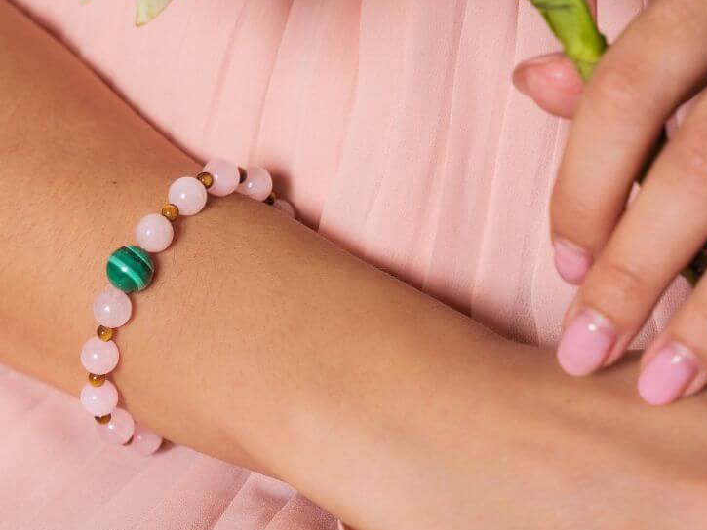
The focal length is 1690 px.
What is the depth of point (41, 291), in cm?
37.6
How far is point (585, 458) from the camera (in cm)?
31.7
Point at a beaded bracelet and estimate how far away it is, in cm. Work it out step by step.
Location: (138, 277)
Edges: (90, 414), (218, 157)
Apparent span = √((218 − 90)² + (414 − 157)²) = 287 px
Actual span ≈ 6.2 cm
Distance = focal length × actual span / apparent span = 1690 × 6.2 / 287 = 36.5 cm
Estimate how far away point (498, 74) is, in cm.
37.8
